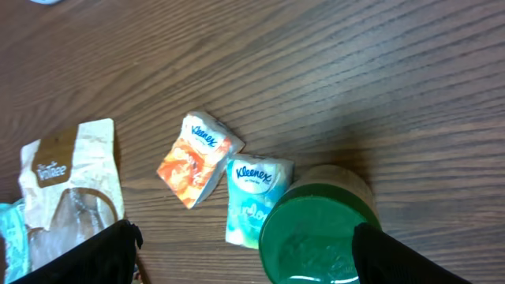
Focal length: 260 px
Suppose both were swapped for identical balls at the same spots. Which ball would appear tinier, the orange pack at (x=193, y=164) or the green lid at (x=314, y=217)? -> the orange pack
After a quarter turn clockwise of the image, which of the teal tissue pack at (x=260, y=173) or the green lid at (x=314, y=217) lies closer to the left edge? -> the green lid
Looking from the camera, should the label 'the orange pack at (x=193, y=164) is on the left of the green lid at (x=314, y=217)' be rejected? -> no
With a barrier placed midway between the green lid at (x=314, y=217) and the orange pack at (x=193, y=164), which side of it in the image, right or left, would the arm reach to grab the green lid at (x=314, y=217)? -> right
